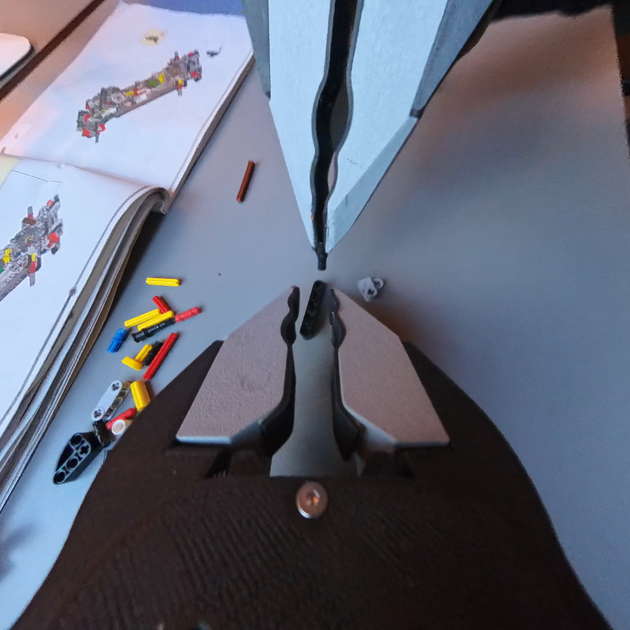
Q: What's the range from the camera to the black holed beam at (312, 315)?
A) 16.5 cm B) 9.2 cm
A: A
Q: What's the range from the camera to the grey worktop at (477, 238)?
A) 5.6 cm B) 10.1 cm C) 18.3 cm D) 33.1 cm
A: C
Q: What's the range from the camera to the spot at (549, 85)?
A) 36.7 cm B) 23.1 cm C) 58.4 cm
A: B
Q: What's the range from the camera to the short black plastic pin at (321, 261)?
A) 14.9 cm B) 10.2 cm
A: A
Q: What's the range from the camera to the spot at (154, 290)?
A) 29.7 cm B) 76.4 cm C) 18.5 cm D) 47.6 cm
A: C
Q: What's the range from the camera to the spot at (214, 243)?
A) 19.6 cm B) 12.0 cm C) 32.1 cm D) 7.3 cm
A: A
